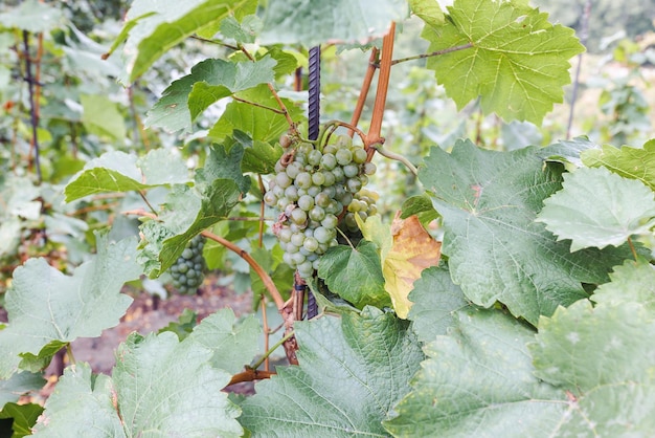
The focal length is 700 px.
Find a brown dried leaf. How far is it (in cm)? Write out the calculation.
Location: (407, 260)
Endpoints: (396, 312), (416, 216)
Apparent size = √((416 − 396)² + (312 − 216)²) = 98 px
Physical size ≈ 9.8 cm
Depth = focal length × physical size / apparent size = 700 × 9.8 / 98 = 70.0 cm
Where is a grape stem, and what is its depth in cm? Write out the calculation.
Location: (234, 249)
Endpoints: (132, 210), (285, 304)
Apparent size = √((285 − 132)² + (304 − 210)²) = 180 px
Physical size ≈ 20.5 cm
Depth = focal length × physical size / apparent size = 700 × 20.5 / 180 = 79.7 cm
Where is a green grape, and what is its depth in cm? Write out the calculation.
Location: (317, 198)
Endpoints: (288, 263), (346, 135)
Apparent size = √((346 − 288)² + (263 − 135)²) = 141 px
Physical size ≈ 13.8 cm
Depth = focal length × physical size / apparent size = 700 × 13.8 / 141 = 68.5 cm
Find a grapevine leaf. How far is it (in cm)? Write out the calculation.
Location: (509, 231)
Endpoints: (437, 149), (569, 302)
Apparent size = √((569 − 437)² + (302 − 149)²) = 202 px
Physical size ≈ 18.2 cm
Depth = focal length × physical size / apparent size = 700 × 18.2 / 202 = 63.1 cm
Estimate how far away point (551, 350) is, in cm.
54.0
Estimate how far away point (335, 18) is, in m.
0.497
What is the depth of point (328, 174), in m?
0.672
